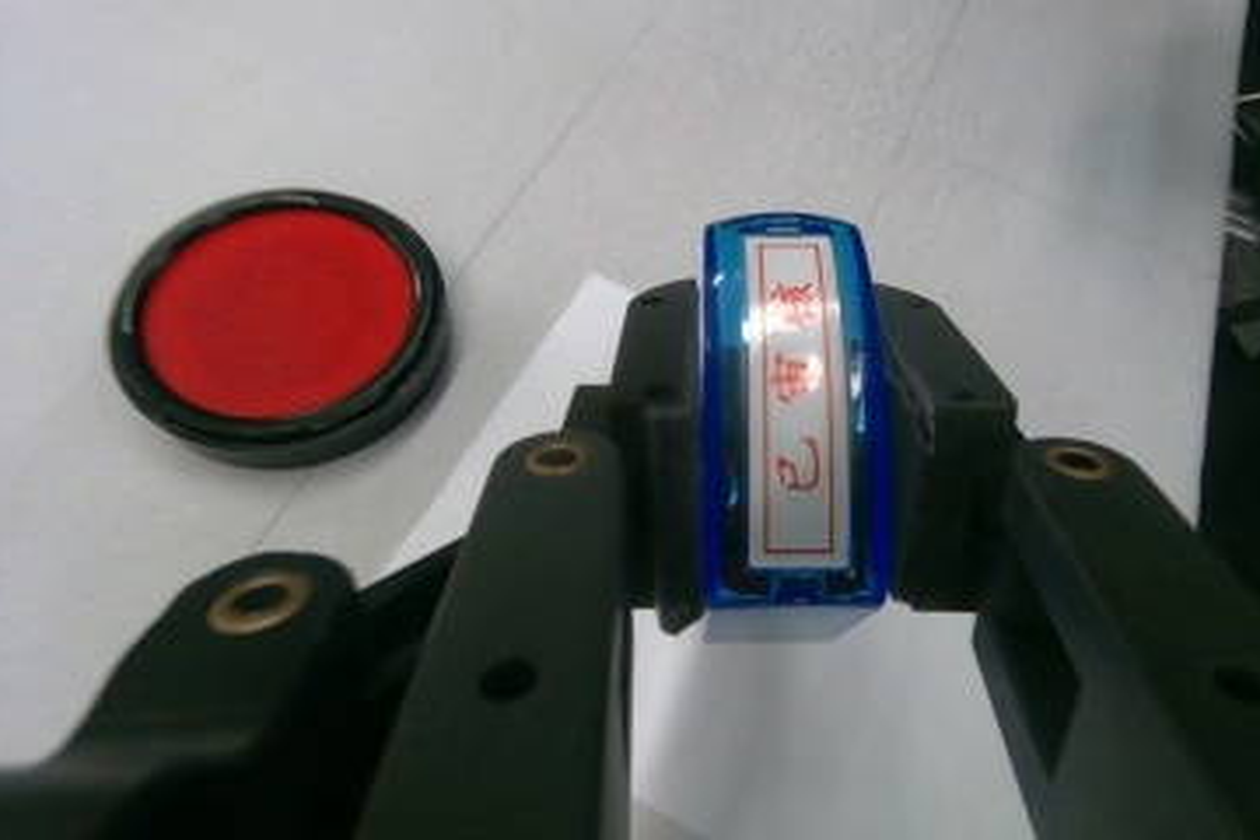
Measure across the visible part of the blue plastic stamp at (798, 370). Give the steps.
True size ~ 5.3 cm
Endpoints: (798, 215), (798, 603)
Apparent size = 603 - 215 = 388 px
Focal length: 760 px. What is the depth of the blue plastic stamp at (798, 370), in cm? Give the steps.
Depth = focal length * true size / apparent size = 760 * 5.3 / 388 = 10.4 cm
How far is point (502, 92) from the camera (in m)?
0.224
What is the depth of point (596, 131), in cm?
22.3
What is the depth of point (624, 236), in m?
0.208
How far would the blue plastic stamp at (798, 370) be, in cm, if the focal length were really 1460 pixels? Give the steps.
Depth = focal length * true size / apparent size = 1460 * 5.3 / 388 = 19.9 cm
